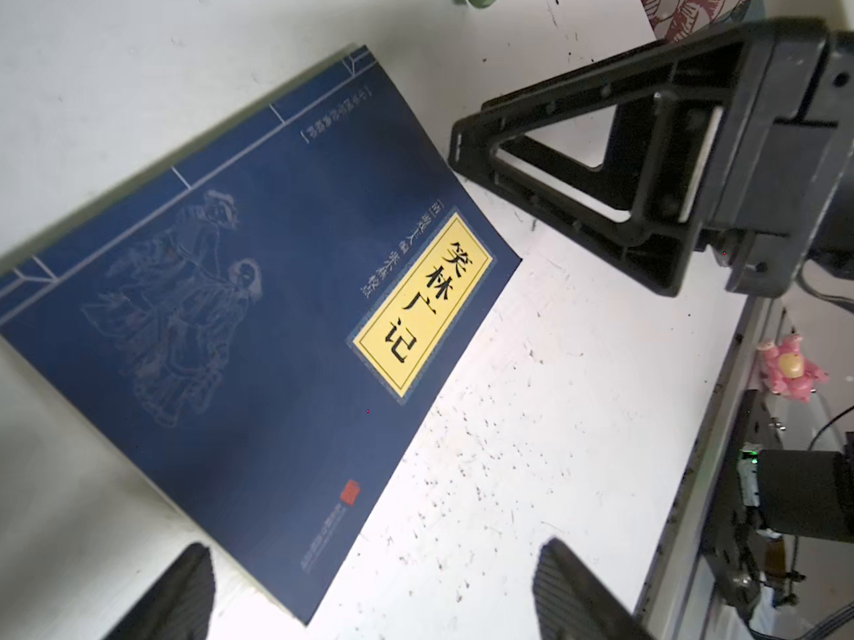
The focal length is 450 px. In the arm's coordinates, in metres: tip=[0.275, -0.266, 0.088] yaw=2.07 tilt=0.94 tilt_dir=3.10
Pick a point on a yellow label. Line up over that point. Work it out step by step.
Yellow label: pixel (399, 336)
Going straight down, the gripper lands at: (265, 524)
Offset right in the picture ≈ 0.055 m
Offset up in the picture ≈ 0.065 m
Picture right, in the arm's axes = (cos(yaw), sin(yaw)) = (cos(2.07), sin(2.07)) = (-0.479, 0.878)
Picture up, in the arm's axes = (-sin(yaw), cos(yaw)) = (-0.878, -0.479)
Move = offset right * picture right + offset up * picture up = 0.055 * (-0.479, 0.878) + 0.065 * (-0.878, -0.479) = (-0.083, 0.017) m
New position = tip + move = (0.275, -0.266) + (-0.083, 0.017) = (0.192, -0.249) m
Length of the move = sqrt((-0.083)^2 + 0.017^2) = 0.085 m
Lined up to begin with (within 0.02 m)? 0.085 >= 0.02, so no
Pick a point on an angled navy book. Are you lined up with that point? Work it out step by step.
Angled navy book: pixel (253, 317)
Going straight down, the gripper lands at: (265, 524)
Offset right in the picture ≈ -0.008 m
Offset up in the picture ≈ 0.062 m
Picture right, in the arm's axes = (cos(yaw), sin(yaw)) = (cos(2.07), sin(2.07)) = (-0.479, 0.878)
Picture up, in the arm's axes = (-sin(yaw), cos(yaw)) = (-0.878, -0.479)
Move = offset right * picture right + offset up * picture up = -0.008 * (-0.479, 0.878) + 0.062 * (-0.878, -0.479) = (-0.051, -0.037) m
New position = tip + move = (0.275, -0.266) + (-0.051, -0.037) = (0.224, -0.303) m
Length of the move = sqrt((-0.051)^2 + (-0.037)^2) = 0.063 m
Lined up (within 0.02 m)? 0.063 >= 0.02, so no
